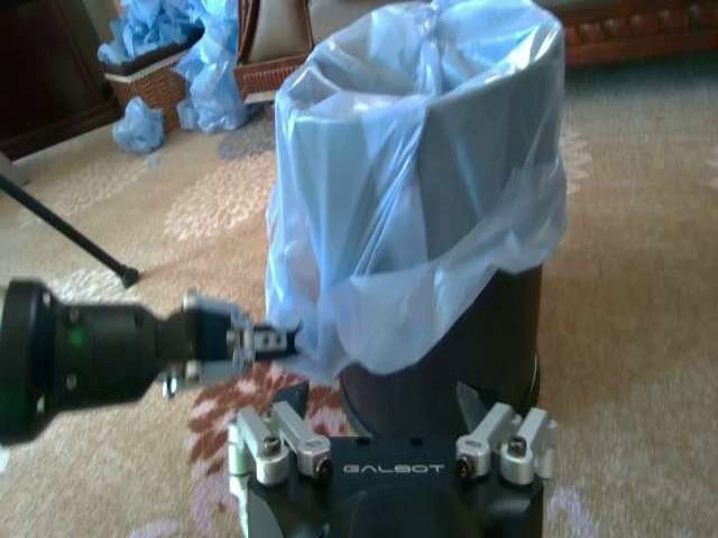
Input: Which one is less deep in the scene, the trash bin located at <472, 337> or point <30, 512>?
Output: trash bin located at <472, 337>
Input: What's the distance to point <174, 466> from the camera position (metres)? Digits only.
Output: 0.411
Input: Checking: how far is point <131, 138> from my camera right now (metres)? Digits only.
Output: 1.230
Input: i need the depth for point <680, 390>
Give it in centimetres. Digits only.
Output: 34.7
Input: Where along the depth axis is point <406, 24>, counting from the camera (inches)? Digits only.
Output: 13.2
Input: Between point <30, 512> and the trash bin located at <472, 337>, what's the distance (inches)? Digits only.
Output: 20.1
